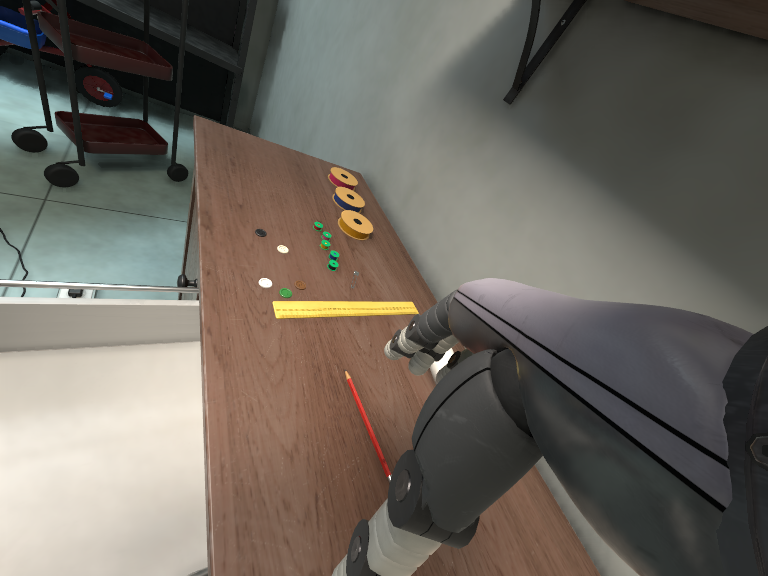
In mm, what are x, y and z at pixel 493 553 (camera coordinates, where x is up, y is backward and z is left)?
(-345, -374, -142)

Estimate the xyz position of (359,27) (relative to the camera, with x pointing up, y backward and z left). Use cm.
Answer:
(100.6, -111.3, 9.5)

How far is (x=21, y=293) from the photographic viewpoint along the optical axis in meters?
1.008

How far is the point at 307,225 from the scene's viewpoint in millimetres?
651

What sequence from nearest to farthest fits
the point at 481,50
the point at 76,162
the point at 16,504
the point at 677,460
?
the point at 677,460 → the point at 16,504 → the point at 481,50 → the point at 76,162

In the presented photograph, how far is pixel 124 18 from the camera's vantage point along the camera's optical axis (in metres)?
1.555

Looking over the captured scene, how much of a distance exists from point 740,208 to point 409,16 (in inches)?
38.06

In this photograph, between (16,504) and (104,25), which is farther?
(104,25)

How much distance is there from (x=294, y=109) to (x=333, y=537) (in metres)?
1.920

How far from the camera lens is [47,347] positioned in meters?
0.470

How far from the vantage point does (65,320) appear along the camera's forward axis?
0.443 meters

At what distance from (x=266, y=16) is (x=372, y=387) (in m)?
2.776

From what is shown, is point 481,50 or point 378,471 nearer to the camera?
point 378,471

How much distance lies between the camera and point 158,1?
181.9 cm

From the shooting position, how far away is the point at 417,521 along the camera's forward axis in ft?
0.257

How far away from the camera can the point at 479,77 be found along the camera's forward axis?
66.6 cm

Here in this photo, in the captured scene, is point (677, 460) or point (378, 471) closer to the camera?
point (677, 460)

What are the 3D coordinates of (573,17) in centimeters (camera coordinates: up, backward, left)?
(47.9, -51.0, -33.6)

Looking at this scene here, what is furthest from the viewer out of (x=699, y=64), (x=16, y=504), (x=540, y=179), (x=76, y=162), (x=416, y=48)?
(x=76, y=162)

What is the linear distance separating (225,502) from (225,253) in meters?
0.351

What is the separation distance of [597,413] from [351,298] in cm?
52.6

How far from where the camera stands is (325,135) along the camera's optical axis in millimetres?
1306

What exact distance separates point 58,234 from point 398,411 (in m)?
1.629
